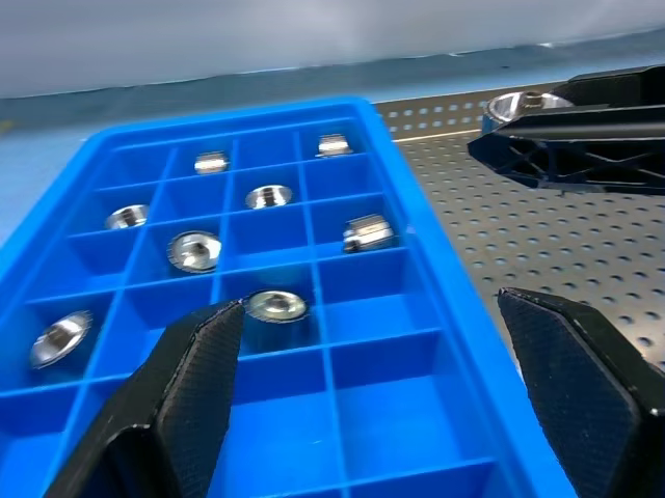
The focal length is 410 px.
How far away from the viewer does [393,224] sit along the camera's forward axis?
0.259 meters

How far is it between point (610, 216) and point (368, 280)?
204 millimetres

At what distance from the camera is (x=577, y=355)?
0.073 m

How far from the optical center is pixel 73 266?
0.881 feet

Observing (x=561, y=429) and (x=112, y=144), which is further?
(x=112, y=144)

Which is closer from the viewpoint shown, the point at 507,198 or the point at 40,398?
the point at 40,398

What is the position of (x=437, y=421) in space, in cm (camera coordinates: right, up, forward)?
(4.9, -7.9, 18.9)

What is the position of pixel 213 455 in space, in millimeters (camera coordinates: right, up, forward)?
(-23, -40, 80)

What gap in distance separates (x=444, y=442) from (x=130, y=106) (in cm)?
61.9

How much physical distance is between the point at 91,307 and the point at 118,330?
3.0cm

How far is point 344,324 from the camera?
239mm

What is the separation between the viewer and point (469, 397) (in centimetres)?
16.0

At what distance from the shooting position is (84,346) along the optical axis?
212 mm

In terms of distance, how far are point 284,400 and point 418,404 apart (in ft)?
0.212

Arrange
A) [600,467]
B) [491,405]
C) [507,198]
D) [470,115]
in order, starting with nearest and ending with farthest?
[600,467]
[491,405]
[507,198]
[470,115]

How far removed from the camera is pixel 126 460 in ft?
0.194

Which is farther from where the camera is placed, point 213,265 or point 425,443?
point 213,265

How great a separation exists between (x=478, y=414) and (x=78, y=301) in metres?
0.210

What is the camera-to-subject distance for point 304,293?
0.781 ft

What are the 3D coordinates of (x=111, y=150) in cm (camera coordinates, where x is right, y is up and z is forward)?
(-19.3, 8.8, 35.9)

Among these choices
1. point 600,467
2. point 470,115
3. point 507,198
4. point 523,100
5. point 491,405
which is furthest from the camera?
point 470,115

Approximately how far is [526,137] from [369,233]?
0.123 metres

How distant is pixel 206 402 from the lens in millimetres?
77
